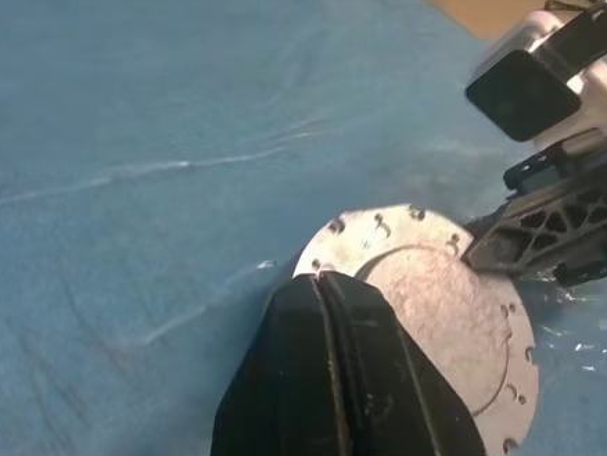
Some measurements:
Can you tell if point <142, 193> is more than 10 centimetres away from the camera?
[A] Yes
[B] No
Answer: A
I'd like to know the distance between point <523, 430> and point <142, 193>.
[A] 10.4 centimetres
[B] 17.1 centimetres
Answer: B
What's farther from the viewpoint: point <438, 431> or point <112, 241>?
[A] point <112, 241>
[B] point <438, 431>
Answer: A
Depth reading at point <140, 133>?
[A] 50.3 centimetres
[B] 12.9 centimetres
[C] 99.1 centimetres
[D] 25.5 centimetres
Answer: D
